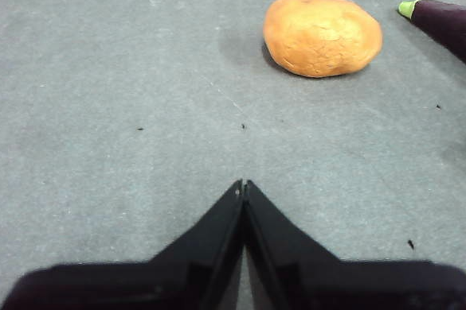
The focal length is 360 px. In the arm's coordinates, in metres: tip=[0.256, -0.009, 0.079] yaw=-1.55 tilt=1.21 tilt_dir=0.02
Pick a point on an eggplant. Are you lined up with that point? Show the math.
Eggplant: at (461, 28)
Spot straight below the gripper: (243, 282)
Offset right in the picture ≈ 0.188 m
Offset up in the picture ≈ 0.204 m
Picture right, in the arm's axes = (cos(yaw), sin(yaw)) = (cos(-1.55), sin(-1.55)) = (0.021, -1.000)
Picture up, in the arm's axes = (-sin(yaw), cos(yaw)) = (1.000, 0.021)
Move = offset right · picture right + offset up · picture up = 0.188 · (0.021, -1.000) + 0.204 · (1.000, 0.021) = (0.208, -0.184) m
New position = tip + move = (0.256, -0.009) + (0.208, -0.184) = (0.464, -0.193) m
Length of the move = √(0.208² + (-0.184)²) = 0.278 m
Lined up (within 0.02 m)? 0.278 ≥ 0.02, so no
